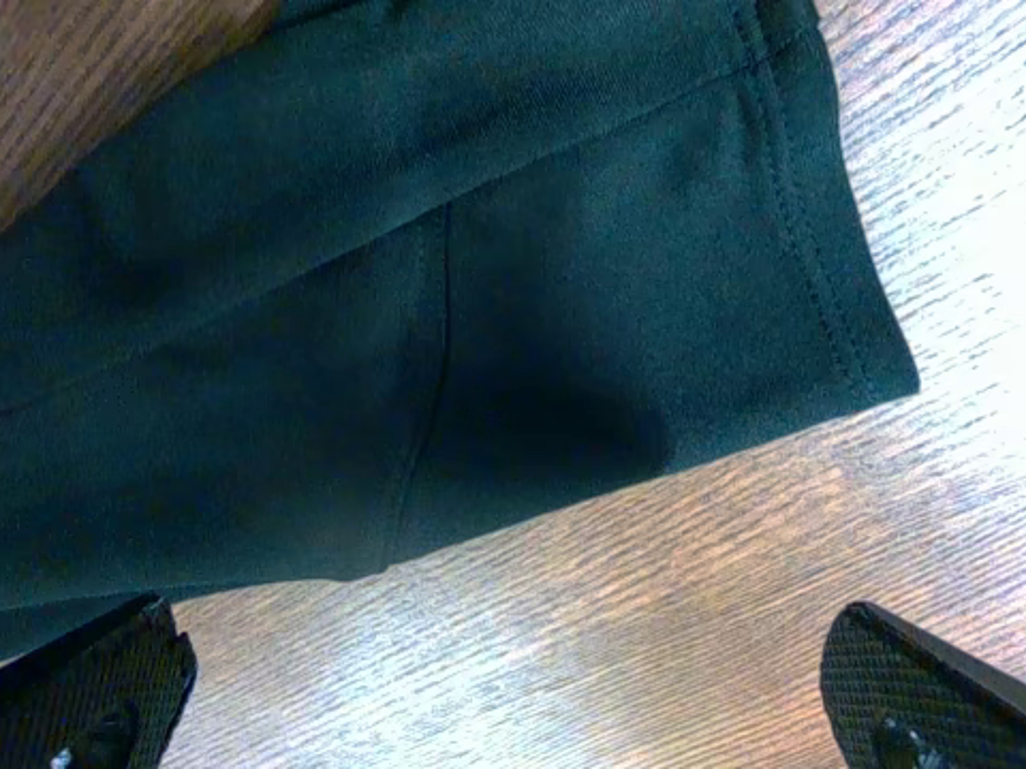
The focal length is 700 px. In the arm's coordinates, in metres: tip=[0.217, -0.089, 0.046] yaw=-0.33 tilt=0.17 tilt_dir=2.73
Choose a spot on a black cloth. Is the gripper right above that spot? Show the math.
Black cloth: pixel (447, 278)
Going straight down, the gripper lands at: (548, 449)
Offset right in the picture ≈ -0.021 m
Offset up in the picture ≈ 0.035 m
Picture right, in the arm's axes = (cos(yaw), sin(yaw)) = (cos(-0.33), sin(-0.33)) = (0.946, -0.324)
Picture up, in the arm's axes = (-sin(yaw), cos(yaw)) = (0.324, 0.946)
Move = offset right × picture right + offset up × picture up = -0.021 × (0.946, -0.324) + 0.035 × (0.324, 0.946) = (-0.009, 0.040) m
New position = tip + move = (0.217, -0.089) + (-0.009, 0.040) = (0.208, -0.049) m
Length of the move = √((-0.009)² + 0.040²) = 0.041 m
Lined up (within 0.02 m)? 0.041 ≥ 0.02, so no
